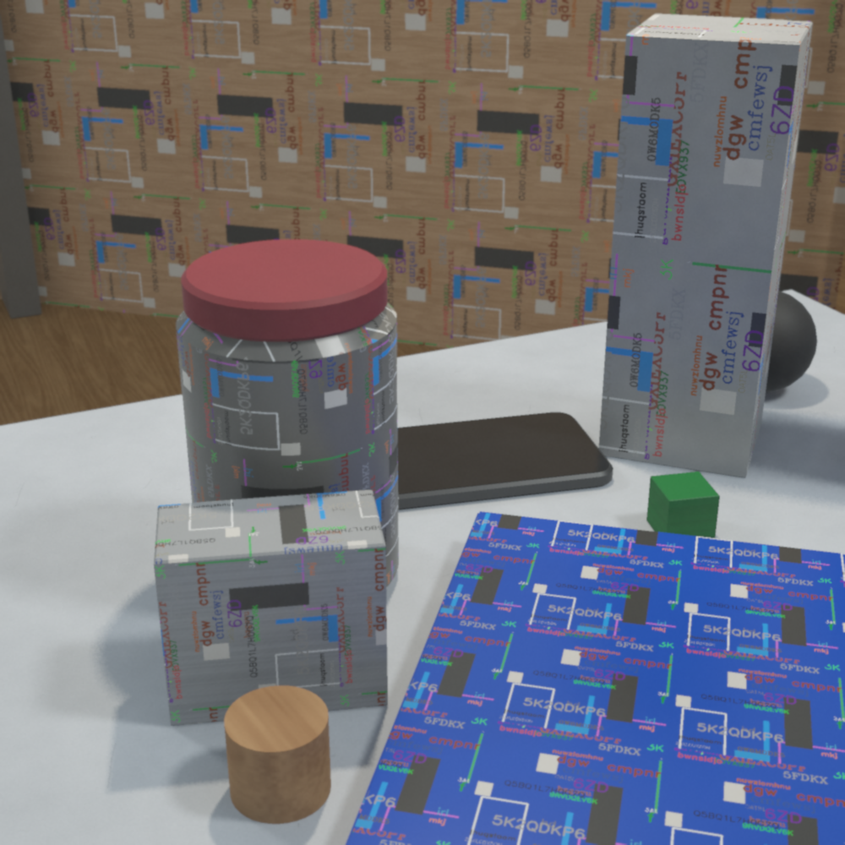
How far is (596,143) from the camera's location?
2.905 metres

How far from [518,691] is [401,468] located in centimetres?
18.7

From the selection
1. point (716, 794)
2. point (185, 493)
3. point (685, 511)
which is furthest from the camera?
point (185, 493)

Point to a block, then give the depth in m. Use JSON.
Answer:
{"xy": [683, 504], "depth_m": 0.549}

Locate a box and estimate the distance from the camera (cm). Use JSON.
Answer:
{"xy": [271, 601], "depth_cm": 43.0}

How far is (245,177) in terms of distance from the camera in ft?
10.456

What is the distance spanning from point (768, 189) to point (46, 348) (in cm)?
289.1

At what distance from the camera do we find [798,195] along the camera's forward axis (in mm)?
2826

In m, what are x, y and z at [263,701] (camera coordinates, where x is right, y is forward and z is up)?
(-0.052, 0.413, -0.091)

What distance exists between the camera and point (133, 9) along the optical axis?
308.5 cm

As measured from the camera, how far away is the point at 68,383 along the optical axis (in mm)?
3029

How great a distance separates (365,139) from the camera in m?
3.057

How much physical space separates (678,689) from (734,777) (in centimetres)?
4.5

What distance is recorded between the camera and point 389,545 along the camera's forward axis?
1.679ft

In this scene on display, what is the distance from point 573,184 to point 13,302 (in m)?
1.523

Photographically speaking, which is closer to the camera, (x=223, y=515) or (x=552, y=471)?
(x=223, y=515)

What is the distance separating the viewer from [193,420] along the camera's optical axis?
0.479 m

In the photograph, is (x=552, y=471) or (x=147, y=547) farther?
(x=552, y=471)

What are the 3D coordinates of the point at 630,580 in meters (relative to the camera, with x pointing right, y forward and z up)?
(0.082, 0.501, -0.062)
